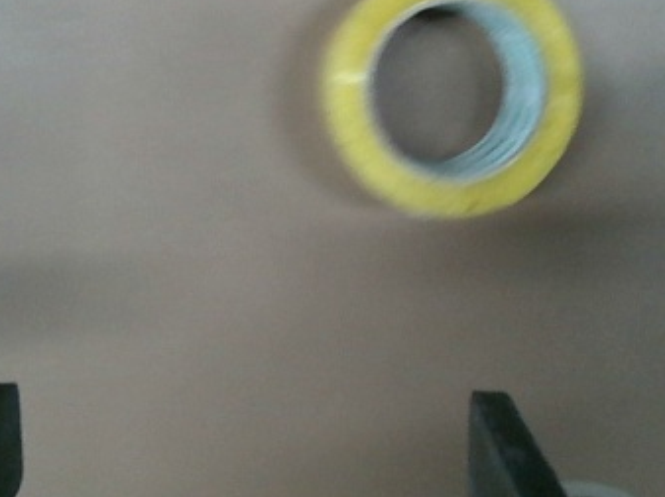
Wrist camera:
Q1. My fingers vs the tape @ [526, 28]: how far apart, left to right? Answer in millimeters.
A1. Right by 115 mm.

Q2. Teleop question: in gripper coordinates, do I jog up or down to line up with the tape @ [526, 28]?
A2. Up.

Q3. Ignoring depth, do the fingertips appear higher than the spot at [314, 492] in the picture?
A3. Yes.

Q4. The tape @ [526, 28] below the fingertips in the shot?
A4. No.

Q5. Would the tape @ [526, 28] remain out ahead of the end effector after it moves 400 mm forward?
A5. No.

